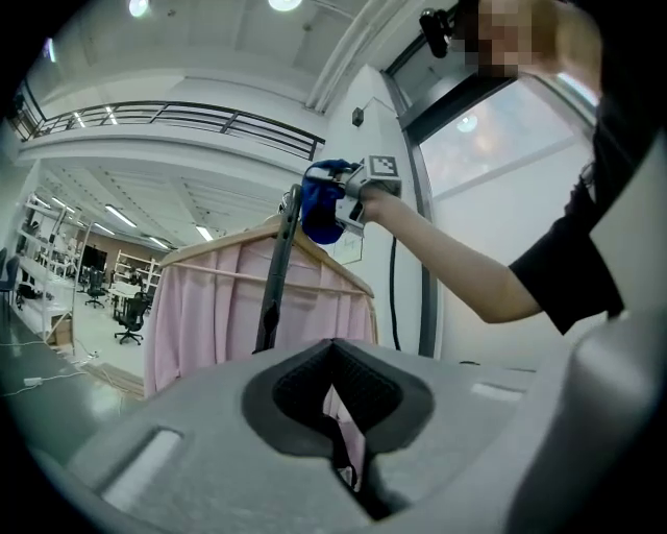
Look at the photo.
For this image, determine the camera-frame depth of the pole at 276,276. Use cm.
20.2 cm
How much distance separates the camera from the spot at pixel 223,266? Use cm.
24.9 cm
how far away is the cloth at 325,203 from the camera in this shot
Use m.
0.290 m
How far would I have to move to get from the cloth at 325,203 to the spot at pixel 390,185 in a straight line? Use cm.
12.4 cm
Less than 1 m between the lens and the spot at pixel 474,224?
yes
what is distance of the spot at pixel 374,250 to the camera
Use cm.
66.5 cm
